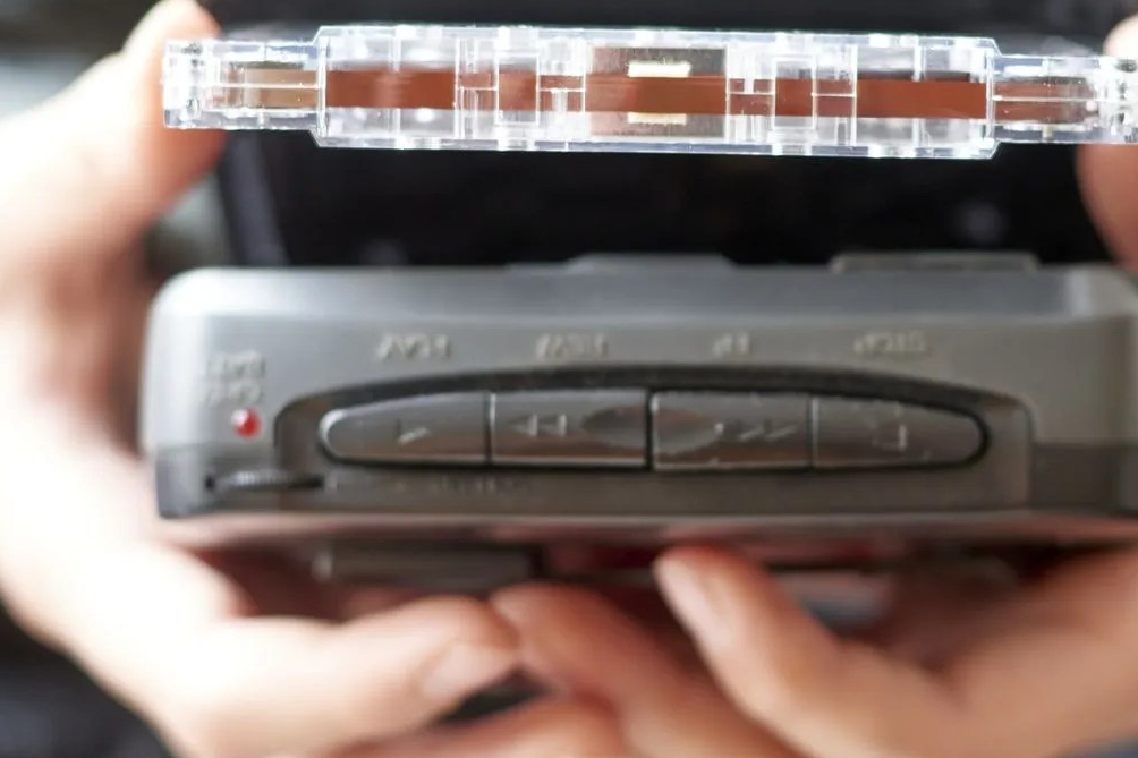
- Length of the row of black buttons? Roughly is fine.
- About 70mm.
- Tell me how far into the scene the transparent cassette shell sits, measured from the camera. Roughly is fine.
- About 286mm.
